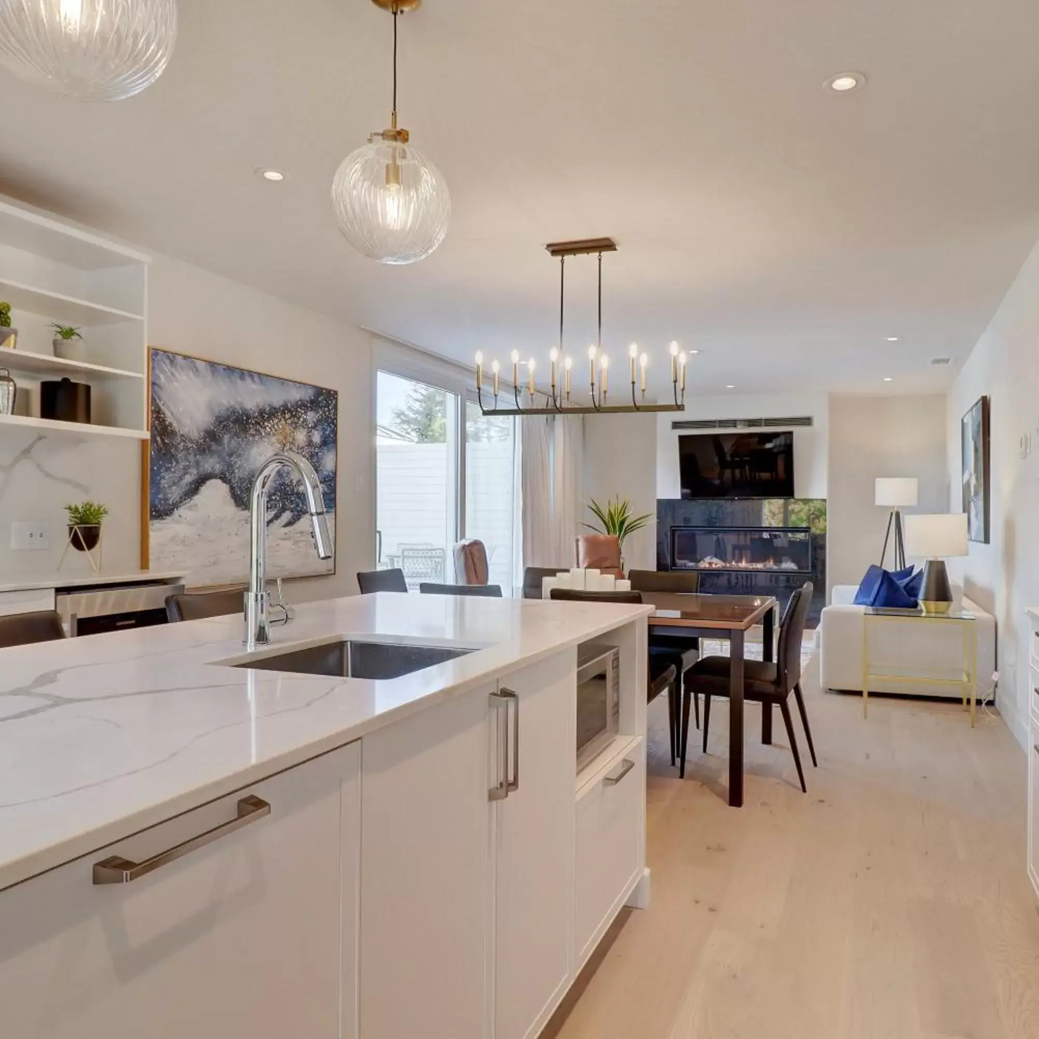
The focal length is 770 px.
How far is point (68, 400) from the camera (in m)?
3.098
